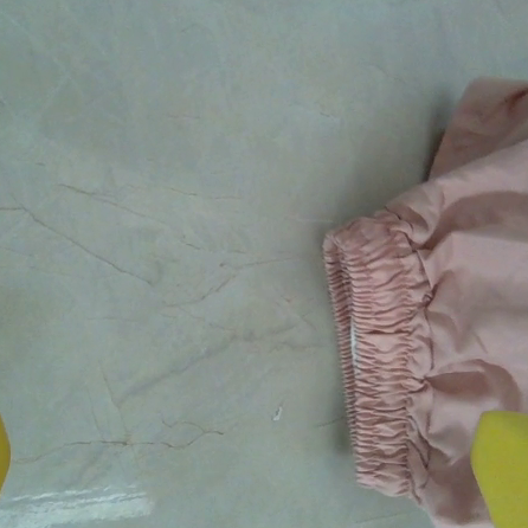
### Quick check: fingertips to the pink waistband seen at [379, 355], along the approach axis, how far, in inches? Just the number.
5.2

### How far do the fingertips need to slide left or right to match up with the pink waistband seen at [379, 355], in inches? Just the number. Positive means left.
-3.0

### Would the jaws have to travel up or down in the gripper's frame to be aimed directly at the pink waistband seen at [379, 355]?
down

